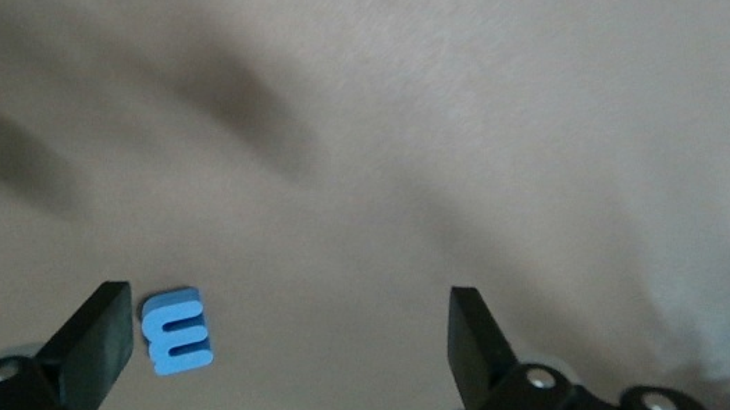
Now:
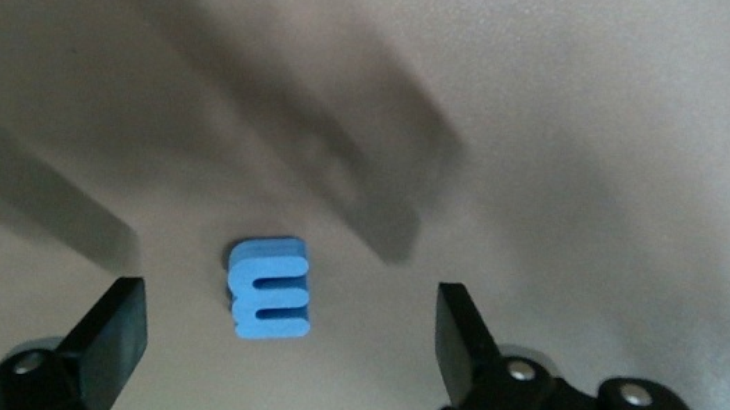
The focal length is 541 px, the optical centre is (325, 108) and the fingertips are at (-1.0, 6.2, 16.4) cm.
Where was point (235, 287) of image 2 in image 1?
[149, 333]
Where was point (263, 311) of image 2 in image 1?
[174, 349]
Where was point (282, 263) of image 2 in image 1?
[183, 308]
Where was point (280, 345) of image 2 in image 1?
[191, 375]
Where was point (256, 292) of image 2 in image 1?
[166, 334]
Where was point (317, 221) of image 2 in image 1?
[204, 271]
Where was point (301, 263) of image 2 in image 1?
[197, 305]
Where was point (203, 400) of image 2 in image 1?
out of view
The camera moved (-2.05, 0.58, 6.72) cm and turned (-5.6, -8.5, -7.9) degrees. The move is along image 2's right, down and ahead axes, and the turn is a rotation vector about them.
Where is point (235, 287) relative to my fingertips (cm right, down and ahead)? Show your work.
In image 1: (149, 333)
Lens distortion: small
Without the rotation = (149, 333) rotated by (5.6, 8.5, 7.9) degrees = (215, 247)
Shift in y = 247 - 287 = -40 px
Pixels from centre = 247 - 108 = 139 px
Depth = (focal length · move down - pixels from centre · move ahead) / shift = (541 · 0.58 - 139 · 6.72) / (-40) = (313.78 - 934.08) / (-40) = -620.3 / (-40) = 15.5 cm
Right of the camera = (x - centre x) · depth / focal length = (235 - 325) · 15.5 / 541 = -2.6 cm
Down from the camera = (y - centre y) · depth / focal length = (287 - 108) · 15.5 / 541 = 5.1 cm
Offset = (right, down, depth) - fingertips = (-2.6, 5.1, 15.5) - (-1.0, 6.2, 16.4) = (-1.6, -1.1, -0.9) cm
Is that point where the fingertips would close? maybe
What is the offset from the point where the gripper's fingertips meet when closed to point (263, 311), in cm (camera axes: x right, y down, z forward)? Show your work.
In image 1: (174, 349)
Lens distortion: small
Without the rotation = (174, 349) rotated by (5.6, 8.5, 7.9) degrees = (235, 266)
Shift in y = 266 - 311 = -45 px
Pixels from centre = 266 - 108 = 158 px
Depth = (focal length · move down - pixels from centre · move ahead) / shift = (541 · 0.58 - 158 · 6.72) / (-45) = (313.78 - 1061.76) / (-45) = -747.98 / (-45) = 16.6 cm
Right of the camera = (x - centre x) · depth / focal length = (263 - 325) · 16.6 / 541 = -1.9 cm
Down from the camera = (y - centre y) · depth / focal length = (311 - 108) · 16.6 / 541 = 6.2 cm
Offset = (right, down, depth) - fingertips = (-1.9, 6.2, 16.6) - (-1.0, 6.2, 16.4) = (-0.9, 0.0, 0.2) cm
Is that point where the fingertips would close? yes
